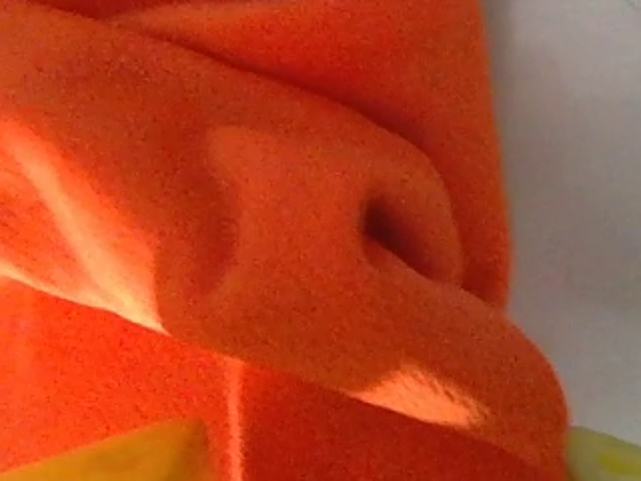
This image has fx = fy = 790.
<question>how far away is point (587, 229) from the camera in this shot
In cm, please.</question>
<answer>About 10.7 centimetres from the camera.</answer>
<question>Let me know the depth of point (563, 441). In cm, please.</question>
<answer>Point (563, 441) sits about 8.2 centimetres away.</answer>
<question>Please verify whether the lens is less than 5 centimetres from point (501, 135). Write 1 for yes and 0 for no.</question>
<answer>0</answer>
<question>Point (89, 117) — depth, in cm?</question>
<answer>It's 8.7 centimetres away.</answer>
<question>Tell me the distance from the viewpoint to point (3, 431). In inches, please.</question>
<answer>Close to 5.3 inches.</answer>
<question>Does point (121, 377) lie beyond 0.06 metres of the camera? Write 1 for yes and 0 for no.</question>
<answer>1</answer>
